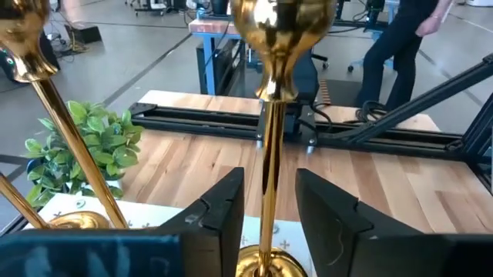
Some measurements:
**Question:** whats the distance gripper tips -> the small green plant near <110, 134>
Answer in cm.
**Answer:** 32.1 centimetres

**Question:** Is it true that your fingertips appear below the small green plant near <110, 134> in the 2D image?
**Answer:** yes

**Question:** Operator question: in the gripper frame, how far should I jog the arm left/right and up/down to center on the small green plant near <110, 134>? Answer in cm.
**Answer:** 20.8 centimetres left / 5.6 centimetres down

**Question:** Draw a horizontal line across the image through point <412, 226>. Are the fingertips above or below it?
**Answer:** above

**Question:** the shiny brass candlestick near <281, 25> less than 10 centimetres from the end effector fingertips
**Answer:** yes

